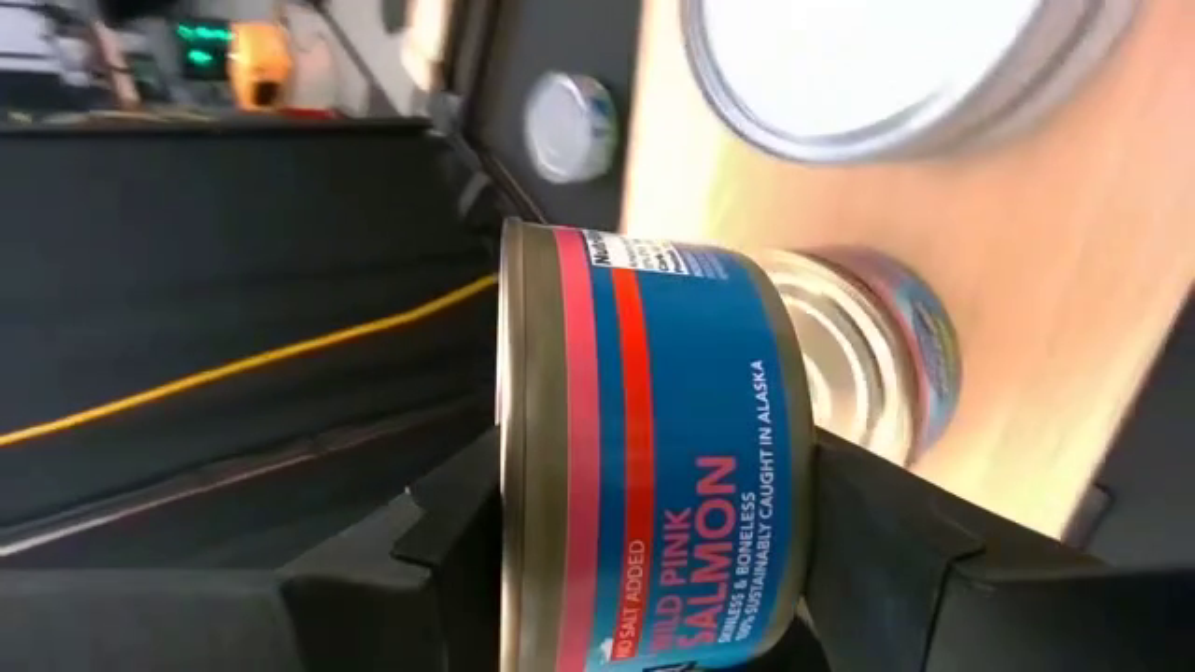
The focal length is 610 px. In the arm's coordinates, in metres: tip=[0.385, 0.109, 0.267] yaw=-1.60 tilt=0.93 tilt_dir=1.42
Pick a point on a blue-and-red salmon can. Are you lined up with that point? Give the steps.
Blue-and-red salmon can: pixel (654, 448)
Where the gripper would land if it went straight down: (908, 362)
Offset right in the image ≈ 0.021 m, ignoring height (the point only appears left of the landing spot because of the viewpoint)
Offset up in the image ≈ 0.013 m, ignoring height (the point only appears below the landing spot because of the viewpoint)
Image right, in the arm's axes = (cos(yaw), sin(yaw)) = (cos(-1.60), sin(-1.60)) = (-0.029, -1.000)
Image up, in the arm's axes = (-sin(yaw), cos(yaw)) = (1.000, -0.029)
Move = offset right · image right + offset up · image up = 0.021 · (-0.029, -1.000) + 0.013 · (1.000, -0.029) = (0.012, -0.021) m
New position = tip + move = (0.385, 0.109) + (0.012, -0.021) = (0.397, 0.088) m
Distance to move = √(0.012² + (-0.021)²) = 0.024 m
Lined up (within 0.02 m)? 0.024 ≥ 0.02, so no
